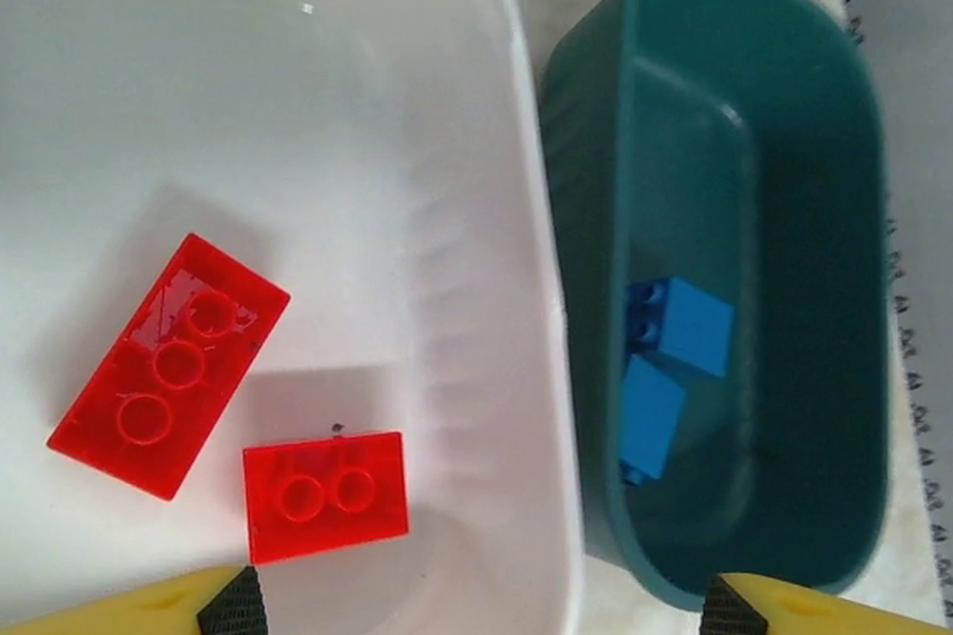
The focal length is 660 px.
Would it be false to say the short red brick at (x=325, y=495) is to the left of the long red brick at (x=168, y=366) from the camera's view?

yes

Turning the image 90 degrees counterclockwise, in which half would the teal tub at (x=858, y=290) land, top or bottom?

top

To help someone find the short red brick at (x=325, y=495), should I tell them to look right of the long red brick at (x=168, y=366) in the image?

yes

If arms enter from the left and right edges of the photo and the nearer arm always does the grasp, should the right arm take the teal tub at (x=858, y=290)?

yes

